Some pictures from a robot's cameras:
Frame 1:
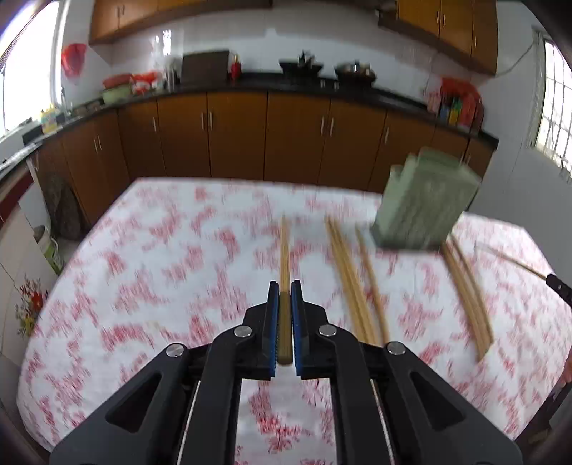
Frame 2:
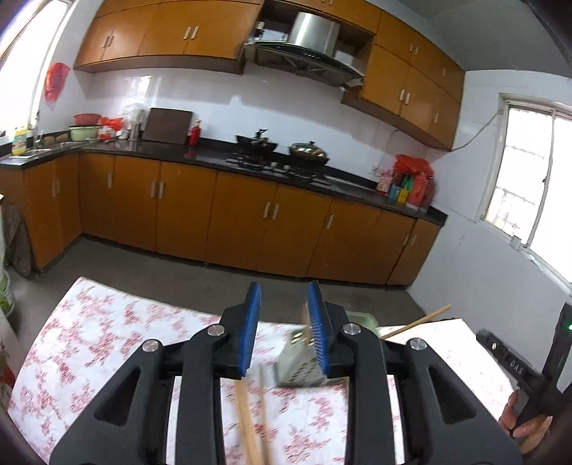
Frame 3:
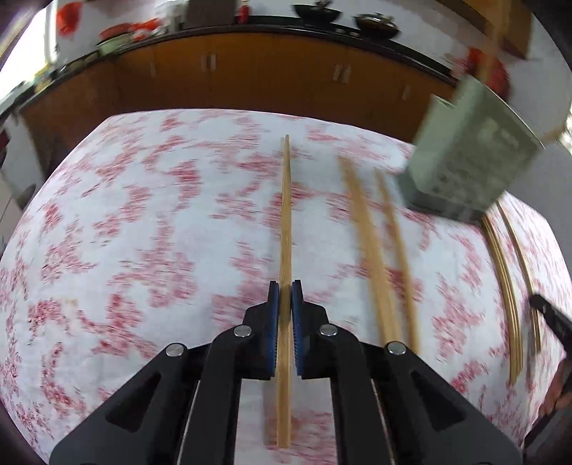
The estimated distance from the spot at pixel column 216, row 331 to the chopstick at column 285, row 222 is 0.090 meters.
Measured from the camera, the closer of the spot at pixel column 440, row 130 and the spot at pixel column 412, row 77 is the spot at pixel column 440, row 130.
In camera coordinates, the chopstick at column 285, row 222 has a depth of 0.161 meters.
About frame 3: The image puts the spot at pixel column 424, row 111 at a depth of 1.049 meters.
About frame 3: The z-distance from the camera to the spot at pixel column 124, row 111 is 1.137 meters.
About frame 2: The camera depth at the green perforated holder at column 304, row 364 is 0.274 meters.
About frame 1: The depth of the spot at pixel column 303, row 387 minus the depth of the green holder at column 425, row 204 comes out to -0.087 meters.
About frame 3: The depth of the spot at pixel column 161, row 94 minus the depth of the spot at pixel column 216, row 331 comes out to 0.969 meters.
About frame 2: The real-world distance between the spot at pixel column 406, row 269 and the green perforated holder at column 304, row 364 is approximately 1.912 meters.
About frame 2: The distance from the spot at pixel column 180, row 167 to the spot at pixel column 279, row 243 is 0.823 meters.
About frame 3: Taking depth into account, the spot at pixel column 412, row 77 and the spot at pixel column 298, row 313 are 1.447 meters apart.
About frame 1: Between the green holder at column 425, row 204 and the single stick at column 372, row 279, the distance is 0.123 meters.
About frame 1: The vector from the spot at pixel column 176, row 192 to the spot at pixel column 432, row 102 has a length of 2.165 meters.
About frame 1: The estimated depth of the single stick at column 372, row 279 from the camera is 0.257 meters.
